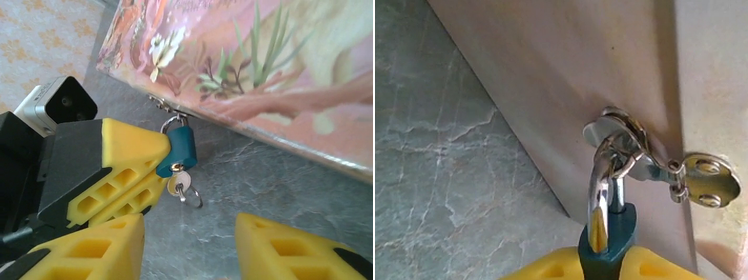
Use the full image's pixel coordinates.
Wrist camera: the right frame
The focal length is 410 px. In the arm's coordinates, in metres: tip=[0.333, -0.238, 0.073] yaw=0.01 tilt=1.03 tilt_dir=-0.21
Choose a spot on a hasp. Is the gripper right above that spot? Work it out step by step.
Hasp: pixel (685, 175)
Going straight down, the gripper lands at: (423, 175)
Error right in the image ≈ 0.016 m
Error up in the image ≈ 0.023 m
Image right, in the arm's axes = (cos(yaw), sin(yaw)) = (cos(0.01), sin(0.01)) = (1.000, 0.010)
Image up, in the arm's axes = (-sin(yaw), cos(yaw)) = (-0.010, 1.000)
Move = error right × image right + error up × image up = 0.016 × (1.000, 0.010) + 0.023 × (-0.010, 1.000) = (0.016, 0.023) m
New position = tip + move = (0.333, -0.238) + (0.016, 0.023) = (0.349, -0.215) m
Length of the move = √(0.016² + 0.023²) = 0.028 m
Lined up (within 0.02 m)? 0.028 ≥ 0.02, so no
